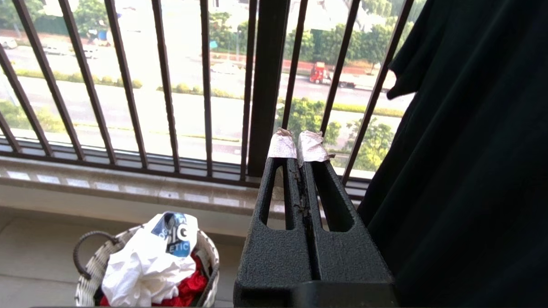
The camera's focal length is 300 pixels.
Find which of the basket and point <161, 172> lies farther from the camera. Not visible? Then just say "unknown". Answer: point <161, 172>
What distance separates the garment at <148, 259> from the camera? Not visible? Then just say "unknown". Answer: 76.5 cm
